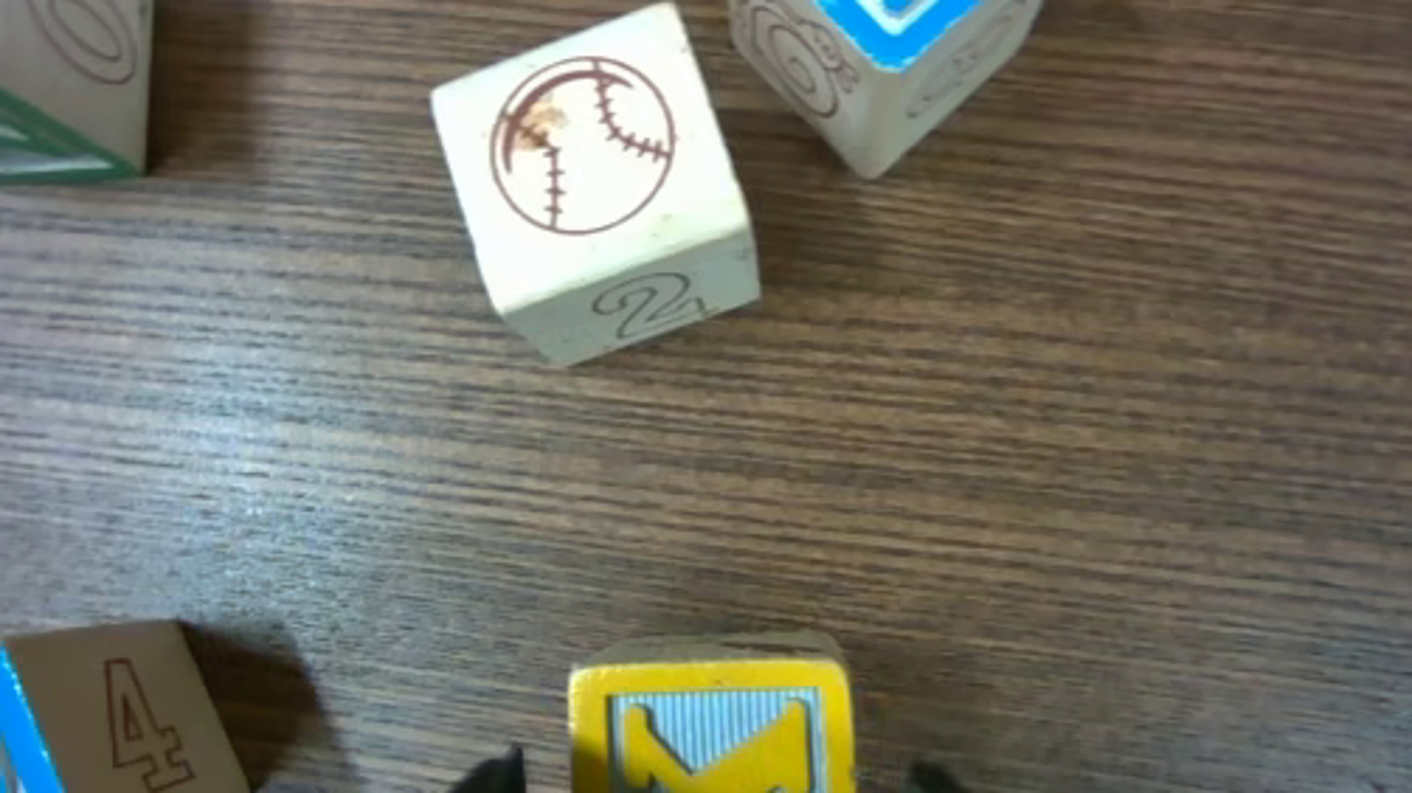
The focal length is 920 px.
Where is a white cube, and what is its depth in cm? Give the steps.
Location: (580, 130)
Edge pixels: (471, 235), (723, 147)
Apparent size = √((723 − 471)² + (235 − 147)²) = 267 px
Physical size ≈ 3.0 cm
Depth = focal length × physical size / apparent size = 920 × 3.0 / 267 = 10.3 cm
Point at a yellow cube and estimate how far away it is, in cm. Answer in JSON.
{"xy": [710, 715], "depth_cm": 9.5}
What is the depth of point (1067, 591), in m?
0.12
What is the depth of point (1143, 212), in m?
0.13
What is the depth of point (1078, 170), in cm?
12.8
